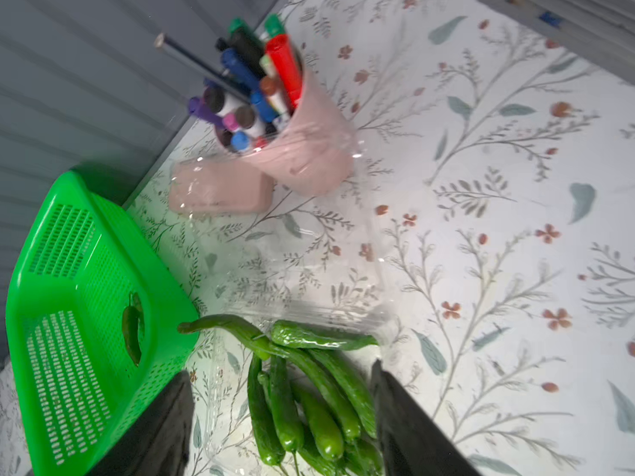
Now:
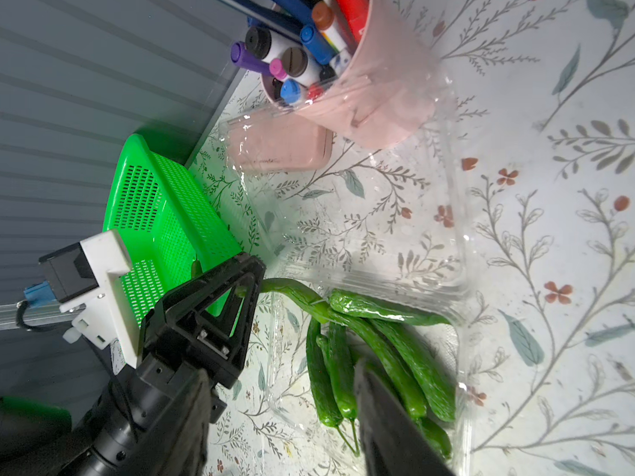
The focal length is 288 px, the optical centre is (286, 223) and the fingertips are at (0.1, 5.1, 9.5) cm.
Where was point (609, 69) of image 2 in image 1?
[465, 146]
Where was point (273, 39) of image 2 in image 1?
[227, 98]
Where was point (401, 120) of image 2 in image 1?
[330, 173]
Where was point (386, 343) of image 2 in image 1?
[323, 371]
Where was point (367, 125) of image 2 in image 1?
[303, 174]
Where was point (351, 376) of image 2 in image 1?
[293, 407]
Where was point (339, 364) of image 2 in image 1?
[280, 397]
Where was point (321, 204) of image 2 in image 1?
[263, 245]
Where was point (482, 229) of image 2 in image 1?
[394, 261]
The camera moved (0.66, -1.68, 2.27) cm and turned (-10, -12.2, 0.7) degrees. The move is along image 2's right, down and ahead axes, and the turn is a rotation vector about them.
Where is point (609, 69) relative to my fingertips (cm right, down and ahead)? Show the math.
In image 1: (465, 146)
Lens distortion: small, but non-square pixels can throw off triangulation
Depth by eye ≈ 17.2 cm
Right of the camera ≈ 19.4 cm
Down from the camera ≈ -8.6 cm
From the fingertips = (right, down, depth) - fingertips = (19.4, -8.6, 17.2) - (0.1, 5.1, 9.5) = (19.3, -13.7, 7.7) cm
Is that point where the fingertips would close? no
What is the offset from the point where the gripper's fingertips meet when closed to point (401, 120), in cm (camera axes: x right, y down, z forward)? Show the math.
In image 1: (330, 173)
Lens distortion: small
Corrected for the turn = (330, 173) rotated by (10, 12.2, -0.7) degrees = (399, 113)
Shift in y = 113 - 120 = -7 px, too small to triangulate
Depth by eye ≈ 22.8 cm
Right of the camera ≈ 9.1 cm
Down from the camera ≈ -7.6 cm
From the fingertips = (right, down, depth) - fingertips = (9.1, -7.6, 22.8) - (0.1, 5.1, 9.5) = (9.0, -12.7, 13.3) cm
Is that point where the fingertips would close? no
